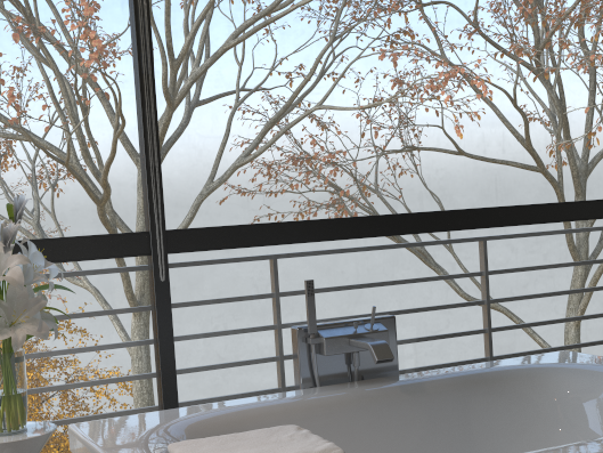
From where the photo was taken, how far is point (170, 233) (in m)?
3.94

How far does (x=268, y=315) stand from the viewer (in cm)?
551

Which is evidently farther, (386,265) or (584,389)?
(386,265)

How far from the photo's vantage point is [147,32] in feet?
12.8

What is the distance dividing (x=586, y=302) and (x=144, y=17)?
54.7ft

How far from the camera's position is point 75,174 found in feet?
49.1

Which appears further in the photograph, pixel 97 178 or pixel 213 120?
pixel 97 178

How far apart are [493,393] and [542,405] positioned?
18 centimetres

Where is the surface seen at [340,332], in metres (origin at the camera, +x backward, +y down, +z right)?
(-3.58, 0.38, 0.14)

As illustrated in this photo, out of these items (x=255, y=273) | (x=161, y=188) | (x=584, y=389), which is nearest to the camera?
(x=584, y=389)

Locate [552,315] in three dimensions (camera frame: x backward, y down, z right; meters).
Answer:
(-6.46, 0.57, 1.62)

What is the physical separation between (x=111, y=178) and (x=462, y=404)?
2632 mm

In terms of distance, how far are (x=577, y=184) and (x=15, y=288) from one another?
17692 mm

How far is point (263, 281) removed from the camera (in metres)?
5.55

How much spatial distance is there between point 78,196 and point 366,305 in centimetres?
170

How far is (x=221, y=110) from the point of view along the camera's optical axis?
5673mm

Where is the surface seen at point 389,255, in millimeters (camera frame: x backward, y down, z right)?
(-5854, 166, 510)

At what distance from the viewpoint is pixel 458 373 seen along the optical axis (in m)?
3.62

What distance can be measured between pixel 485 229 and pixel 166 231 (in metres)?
2.79

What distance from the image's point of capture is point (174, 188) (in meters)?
5.56

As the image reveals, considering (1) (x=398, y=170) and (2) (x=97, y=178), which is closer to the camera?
(1) (x=398, y=170)

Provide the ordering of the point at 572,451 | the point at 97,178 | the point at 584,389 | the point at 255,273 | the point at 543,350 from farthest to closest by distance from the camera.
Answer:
1. the point at 97,178
2. the point at 543,350
3. the point at 255,273
4. the point at 584,389
5. the point at 572,451

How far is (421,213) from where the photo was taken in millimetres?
4395
